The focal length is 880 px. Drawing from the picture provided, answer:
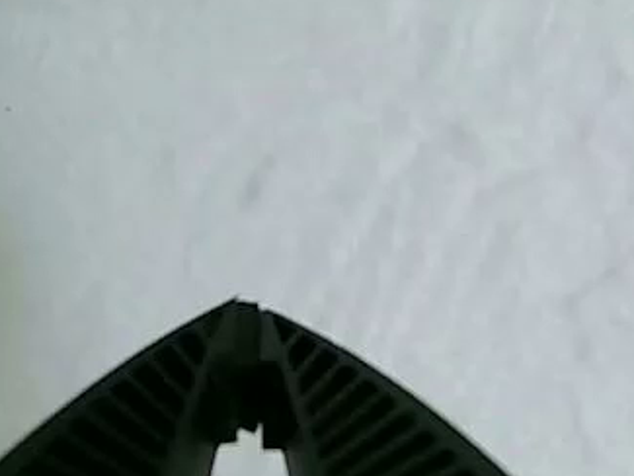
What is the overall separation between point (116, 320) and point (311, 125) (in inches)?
2.50

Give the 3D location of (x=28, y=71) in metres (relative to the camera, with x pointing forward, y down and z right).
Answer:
(0.175, -0.034, -0.058)

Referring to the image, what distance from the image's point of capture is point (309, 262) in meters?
0.19

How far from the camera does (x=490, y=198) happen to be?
186mm

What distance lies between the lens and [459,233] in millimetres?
189

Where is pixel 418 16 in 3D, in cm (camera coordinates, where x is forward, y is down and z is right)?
(17.0, -4.3, 2.0)

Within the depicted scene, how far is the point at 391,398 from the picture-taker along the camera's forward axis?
0.11 meters

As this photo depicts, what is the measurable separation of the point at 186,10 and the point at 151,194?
0.04 metres

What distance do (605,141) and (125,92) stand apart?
98mm

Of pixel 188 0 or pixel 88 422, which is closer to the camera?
pixel 88 422

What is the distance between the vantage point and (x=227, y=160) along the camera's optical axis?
0.18 metres

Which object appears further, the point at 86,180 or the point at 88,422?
the point at 86,180

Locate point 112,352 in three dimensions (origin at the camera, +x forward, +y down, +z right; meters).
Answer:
(0.202, 0.026, -0.047)

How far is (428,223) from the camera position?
7.41 inches

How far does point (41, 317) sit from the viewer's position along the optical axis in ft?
0.65

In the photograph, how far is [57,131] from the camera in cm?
18.0

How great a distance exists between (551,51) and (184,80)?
0.239 ft

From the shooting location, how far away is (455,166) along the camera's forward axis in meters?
0.18

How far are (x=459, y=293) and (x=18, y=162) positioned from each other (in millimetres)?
99

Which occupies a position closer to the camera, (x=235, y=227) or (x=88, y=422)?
(x=88, y=422)
